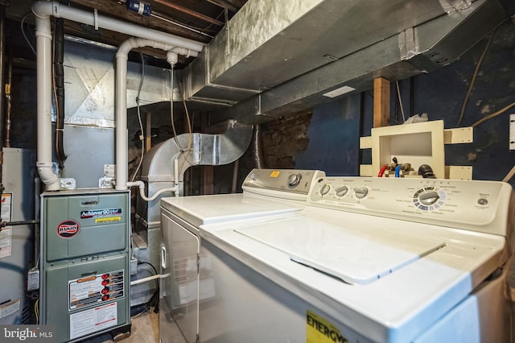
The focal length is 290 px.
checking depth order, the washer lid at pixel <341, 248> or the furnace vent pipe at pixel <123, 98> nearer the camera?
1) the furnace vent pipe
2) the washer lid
2)
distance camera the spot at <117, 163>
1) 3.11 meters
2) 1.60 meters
2)
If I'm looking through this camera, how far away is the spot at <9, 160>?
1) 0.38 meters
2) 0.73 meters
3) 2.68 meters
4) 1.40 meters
4)
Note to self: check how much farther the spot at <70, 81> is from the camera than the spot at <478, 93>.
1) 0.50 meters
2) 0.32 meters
1)
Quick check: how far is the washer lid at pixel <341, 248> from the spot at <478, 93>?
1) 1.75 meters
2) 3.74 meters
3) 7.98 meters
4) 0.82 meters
4)
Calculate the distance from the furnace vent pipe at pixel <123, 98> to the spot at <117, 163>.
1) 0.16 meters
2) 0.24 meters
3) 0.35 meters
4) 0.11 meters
3)
